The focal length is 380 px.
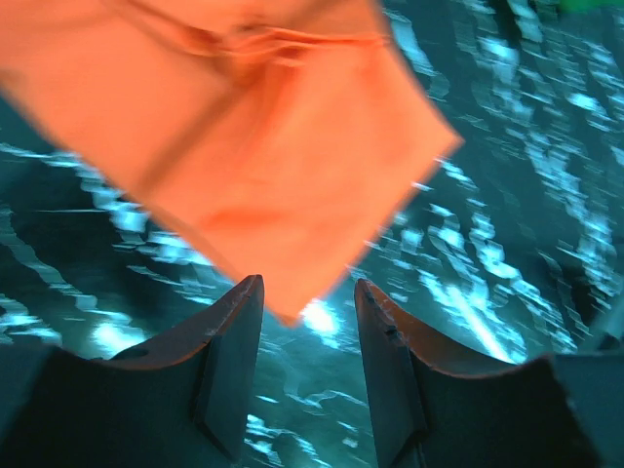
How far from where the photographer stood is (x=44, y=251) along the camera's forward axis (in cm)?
23.0

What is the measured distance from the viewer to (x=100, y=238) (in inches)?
9.53

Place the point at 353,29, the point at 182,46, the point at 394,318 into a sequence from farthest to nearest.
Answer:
the point at 353,29
the point at 182,46
the point at 394,318

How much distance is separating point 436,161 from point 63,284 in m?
0.31

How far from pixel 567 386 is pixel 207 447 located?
7.2 cm

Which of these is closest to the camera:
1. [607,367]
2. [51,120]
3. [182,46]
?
[607,367]

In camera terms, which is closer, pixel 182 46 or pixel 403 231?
pixel 182 46

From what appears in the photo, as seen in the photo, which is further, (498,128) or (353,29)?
(498,128)

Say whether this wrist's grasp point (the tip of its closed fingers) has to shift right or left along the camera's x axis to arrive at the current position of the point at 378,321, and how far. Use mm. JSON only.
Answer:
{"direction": "right", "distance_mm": 19}

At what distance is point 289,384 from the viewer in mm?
308

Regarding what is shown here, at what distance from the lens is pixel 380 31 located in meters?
0.31

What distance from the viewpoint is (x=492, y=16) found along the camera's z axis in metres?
0.37

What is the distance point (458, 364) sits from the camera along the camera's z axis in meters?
0.07

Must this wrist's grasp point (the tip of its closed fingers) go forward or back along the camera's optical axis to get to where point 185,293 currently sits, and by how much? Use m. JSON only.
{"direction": "forward", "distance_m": 0.118}

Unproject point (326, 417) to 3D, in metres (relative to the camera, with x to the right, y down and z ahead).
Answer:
(0.011, 0.155, 0.326)

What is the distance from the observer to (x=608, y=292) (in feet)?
1.63

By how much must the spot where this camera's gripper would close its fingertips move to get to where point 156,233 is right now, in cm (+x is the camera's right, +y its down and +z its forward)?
(-10.4, -2.2, 10.7)

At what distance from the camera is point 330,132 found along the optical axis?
28.0 centimetres

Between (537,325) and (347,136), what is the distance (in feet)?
1.09

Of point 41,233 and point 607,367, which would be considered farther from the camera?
point 41,233

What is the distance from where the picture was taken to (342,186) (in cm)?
28.8

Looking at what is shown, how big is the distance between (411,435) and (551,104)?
463mm

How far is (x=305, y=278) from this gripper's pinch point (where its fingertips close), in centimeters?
14.4

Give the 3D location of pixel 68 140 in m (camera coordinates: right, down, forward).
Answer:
(-0.146, -0.058, 0.224)

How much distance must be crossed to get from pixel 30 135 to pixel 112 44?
0.237 ft

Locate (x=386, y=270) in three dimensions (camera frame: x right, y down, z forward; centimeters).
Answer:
(6.5, 2.9, 34.0)

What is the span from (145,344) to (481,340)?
39.3 centimetres
